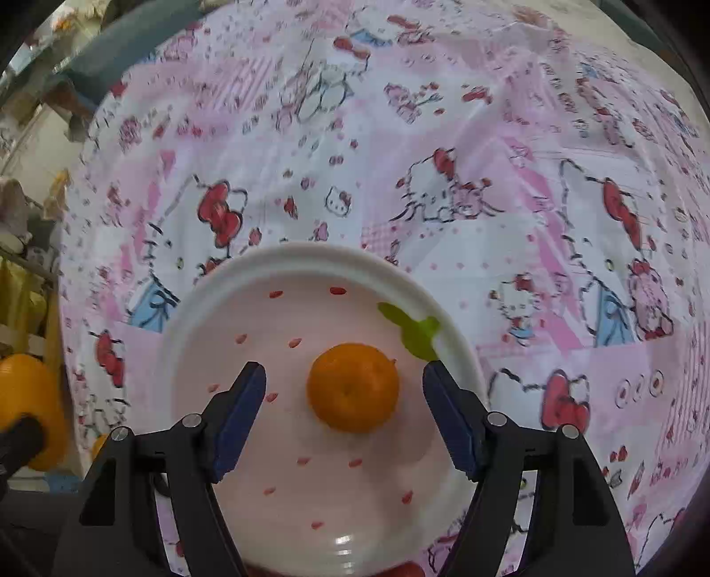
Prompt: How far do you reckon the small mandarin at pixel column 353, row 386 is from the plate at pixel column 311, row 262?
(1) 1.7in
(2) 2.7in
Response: (2) 2.7in

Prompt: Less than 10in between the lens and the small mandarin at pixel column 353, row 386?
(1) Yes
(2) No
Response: (1) Yes

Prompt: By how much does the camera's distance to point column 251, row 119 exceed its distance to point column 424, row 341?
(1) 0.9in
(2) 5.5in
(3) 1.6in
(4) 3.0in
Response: (4) 3.0in

